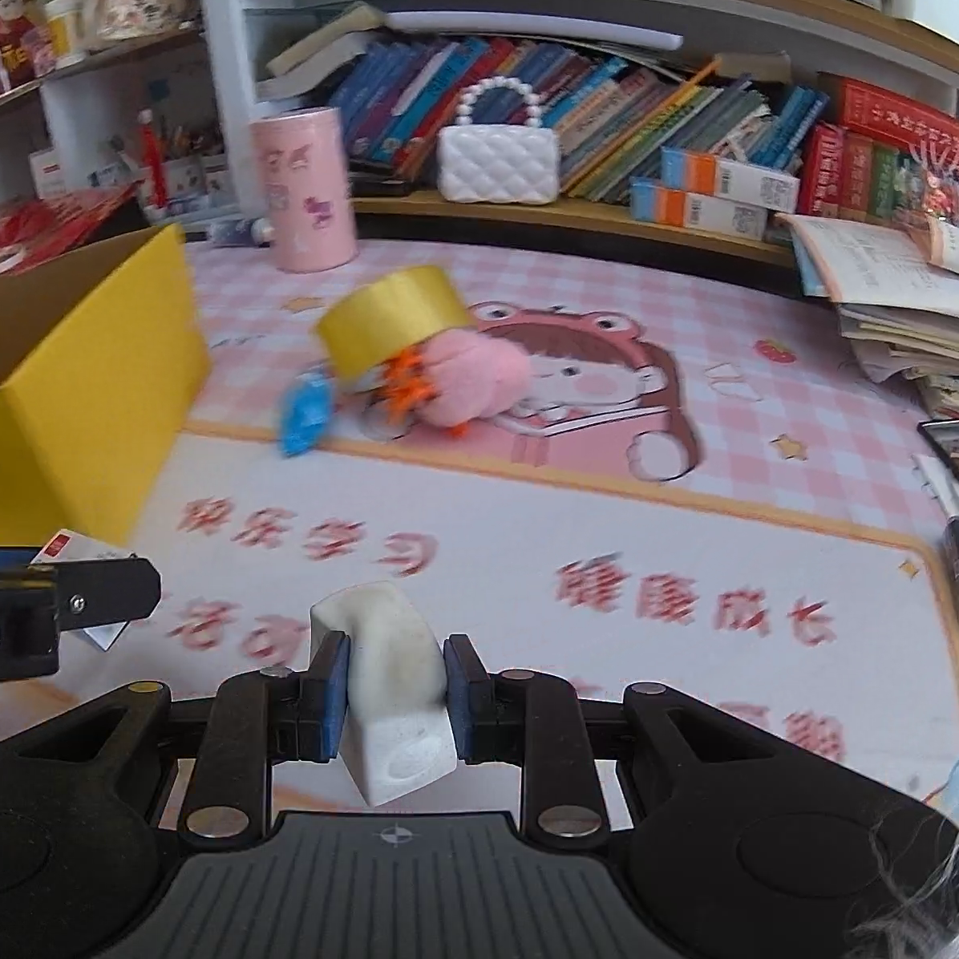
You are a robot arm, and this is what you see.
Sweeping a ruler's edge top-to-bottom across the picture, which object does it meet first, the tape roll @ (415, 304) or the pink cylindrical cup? the pink cylindrical cup
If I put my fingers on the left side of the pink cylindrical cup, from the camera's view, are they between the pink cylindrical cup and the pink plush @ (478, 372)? no
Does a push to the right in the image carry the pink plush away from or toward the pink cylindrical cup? away from
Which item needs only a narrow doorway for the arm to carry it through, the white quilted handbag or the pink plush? the pink plush
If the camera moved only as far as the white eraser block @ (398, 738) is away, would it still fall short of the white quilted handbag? yes
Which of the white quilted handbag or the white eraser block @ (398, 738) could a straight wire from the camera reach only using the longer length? the white quilted handbag
